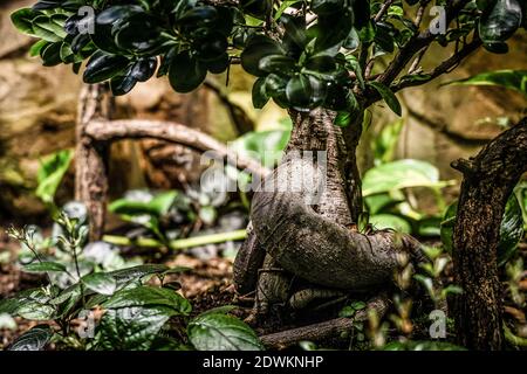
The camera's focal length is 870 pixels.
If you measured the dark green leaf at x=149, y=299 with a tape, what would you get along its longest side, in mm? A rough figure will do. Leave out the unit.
66

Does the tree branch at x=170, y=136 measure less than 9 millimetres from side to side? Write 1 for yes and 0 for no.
0

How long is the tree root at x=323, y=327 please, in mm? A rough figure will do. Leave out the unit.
108

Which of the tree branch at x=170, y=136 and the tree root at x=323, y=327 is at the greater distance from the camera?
tree branch

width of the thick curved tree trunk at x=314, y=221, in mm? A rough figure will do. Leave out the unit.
141

